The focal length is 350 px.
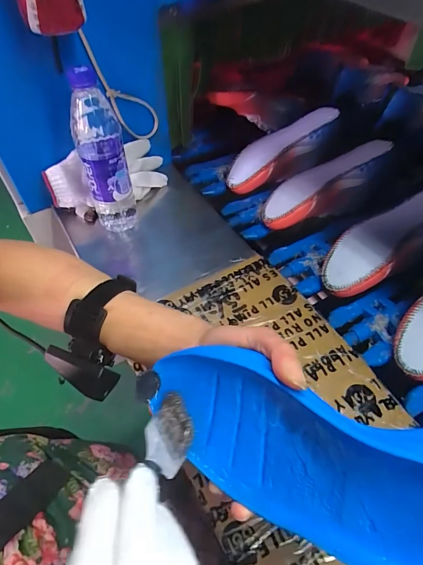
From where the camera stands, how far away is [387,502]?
18.9 cm

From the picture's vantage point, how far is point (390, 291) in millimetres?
549

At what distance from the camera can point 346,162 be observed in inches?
24.54

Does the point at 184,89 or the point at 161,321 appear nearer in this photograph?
the point at 161,321

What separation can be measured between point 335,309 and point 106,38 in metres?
0.582

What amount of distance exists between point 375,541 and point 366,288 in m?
0.381

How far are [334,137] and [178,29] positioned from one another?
0.324m

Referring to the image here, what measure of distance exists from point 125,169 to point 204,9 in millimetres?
296

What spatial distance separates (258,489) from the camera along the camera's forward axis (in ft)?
0.784

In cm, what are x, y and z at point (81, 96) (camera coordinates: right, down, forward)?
(-15.8, -22.4, 43.2)

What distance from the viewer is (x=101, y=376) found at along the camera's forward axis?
313 millimetres

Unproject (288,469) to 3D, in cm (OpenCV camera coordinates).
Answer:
(5.0, 12.2, 22.8)

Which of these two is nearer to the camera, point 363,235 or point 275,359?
point 275,359

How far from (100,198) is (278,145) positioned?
1.189ft

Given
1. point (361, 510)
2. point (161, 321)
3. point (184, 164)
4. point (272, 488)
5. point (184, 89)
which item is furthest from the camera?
point (184, 164)

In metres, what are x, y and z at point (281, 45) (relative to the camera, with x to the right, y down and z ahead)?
(0.150, -0.506, 0.776)

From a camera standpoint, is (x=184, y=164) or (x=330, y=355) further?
(x=184, y=164)

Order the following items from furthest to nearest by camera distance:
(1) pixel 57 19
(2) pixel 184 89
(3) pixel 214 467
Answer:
(2) pixel 184 89
(1) pixel 57 19
(3) pixel 214 467

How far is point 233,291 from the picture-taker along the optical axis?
1.638 feet

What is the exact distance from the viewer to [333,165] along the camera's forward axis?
24.80 inches

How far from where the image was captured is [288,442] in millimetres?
229

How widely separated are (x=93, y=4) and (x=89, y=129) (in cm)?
23.6

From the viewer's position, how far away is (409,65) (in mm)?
933
